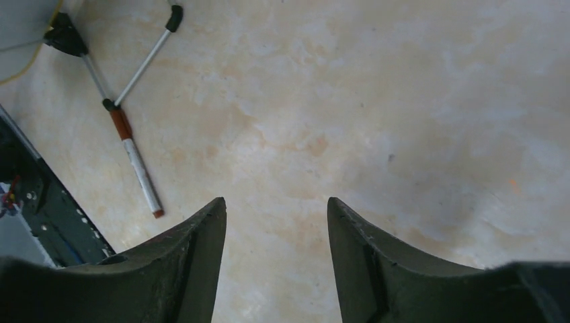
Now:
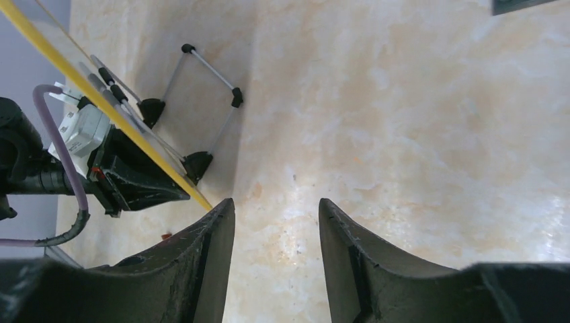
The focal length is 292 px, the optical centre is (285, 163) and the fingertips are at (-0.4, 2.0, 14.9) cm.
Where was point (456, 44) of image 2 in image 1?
out of view
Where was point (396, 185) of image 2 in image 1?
[560, 251]
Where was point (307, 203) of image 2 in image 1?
[395, 202]
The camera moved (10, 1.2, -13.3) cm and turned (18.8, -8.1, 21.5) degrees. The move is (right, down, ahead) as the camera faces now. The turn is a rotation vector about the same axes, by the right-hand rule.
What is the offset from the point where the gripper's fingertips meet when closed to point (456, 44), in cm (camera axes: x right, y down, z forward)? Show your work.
Same point in image 1: out of view, so can't triangulate
Estimated depth ≈ 23.7 cm
Right of the camera ≈ 14.1 cm
Down from the camera ≈ -9.8 cm
From the fingertips = (right, down, depth) - fingertips = (14.1, -9.8, 23.7) - (-0.4, 2.0, 14.9) = (14.5, -11.8, 8.8) cm
Would the fingertips close on that exact spot? no
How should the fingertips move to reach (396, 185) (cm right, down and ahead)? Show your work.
Same point in image 1: (560, 251)
Lens distortion: small
With the camera's turn undone = (560, 251) rotated by (-18.8, 8.1, -21.5) degrees = (730, 237)
Shift in x = 730 - 396 = 334 px
Pixels from centre = 730 - 285 = 445 px
Depth = (focal length * move right - pixels from centre * move ahead) / shift = (292 * 10 - 445 * (-13.3)) / 334 = (2920 - (-5918.5)) / 334 = 8838.5 / 334 = 26.5 cm
Right of the camera = (x - centre x) * depth / focal length = (396 - 285) * 26.5 / 292 = 10.1 cm
Down from the camera = (y - centre y) * depth / focal length = (185 - 163) * 26.5 / 292 = 2.0 cm
From the fingertips = (right, down, depth) - fingertips = (10.1, 2.0, 26.5) - (-0.4, 2.0, 14.9) = (10.5, 0.0, 11.6) cm
Would the fingertips close on that exact spot? no
